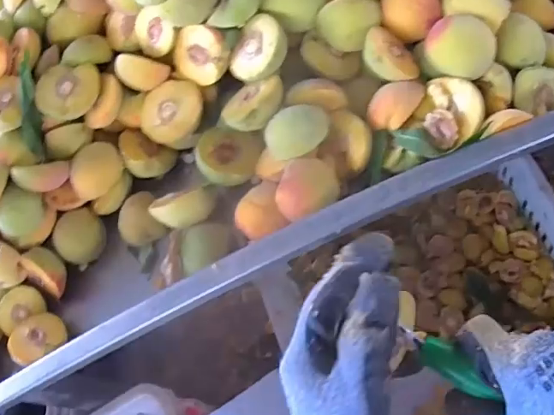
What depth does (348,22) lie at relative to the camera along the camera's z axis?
1.551 feet

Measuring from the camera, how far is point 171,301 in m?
0.435

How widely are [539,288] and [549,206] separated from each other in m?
0.104

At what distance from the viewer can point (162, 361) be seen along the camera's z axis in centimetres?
89.3

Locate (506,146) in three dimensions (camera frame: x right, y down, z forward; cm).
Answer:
(18.3, -5.6, 40.0)

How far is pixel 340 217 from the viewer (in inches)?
16.89

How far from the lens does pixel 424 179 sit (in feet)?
1.332

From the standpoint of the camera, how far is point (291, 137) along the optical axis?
45.9 cm

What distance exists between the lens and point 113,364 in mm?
882

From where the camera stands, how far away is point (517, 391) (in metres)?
0.226

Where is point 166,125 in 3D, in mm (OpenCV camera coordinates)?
(-110, -84, 515)

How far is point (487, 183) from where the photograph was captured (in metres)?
0.660

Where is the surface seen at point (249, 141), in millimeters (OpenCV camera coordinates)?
(-27, -65, 517)
